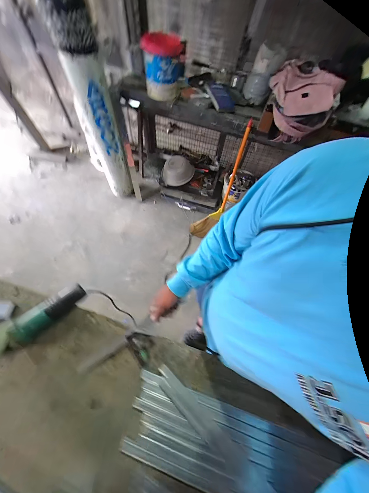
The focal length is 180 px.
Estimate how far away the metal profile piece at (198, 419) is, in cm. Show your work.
Opposite edges: (158, 370), (244, 469)
Real span ~ 33.1 cm
Span in the image = sqrt((244 - 158)**2 + (469 - 370)**2) = 131 px
Distance from the camera = focal length * real span / span in the image = 180 * 33.1 / 131 = 45.5 cm
